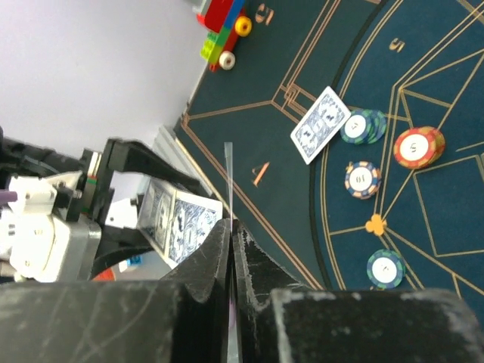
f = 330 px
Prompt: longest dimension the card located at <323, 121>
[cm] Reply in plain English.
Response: The physical length of the card located at <323, 121> comes to roughly 9 centimeters.

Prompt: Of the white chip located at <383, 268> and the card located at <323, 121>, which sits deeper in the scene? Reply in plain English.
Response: Comparing how far the white chip located at <383, 268> and the card located at <323, 121> are from the camera, the farther is the card.

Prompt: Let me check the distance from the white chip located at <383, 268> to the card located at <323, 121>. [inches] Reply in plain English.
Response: Straight-line distance, the white chip located at <383, 268> to the card located at <323, 121>: 8 inches.

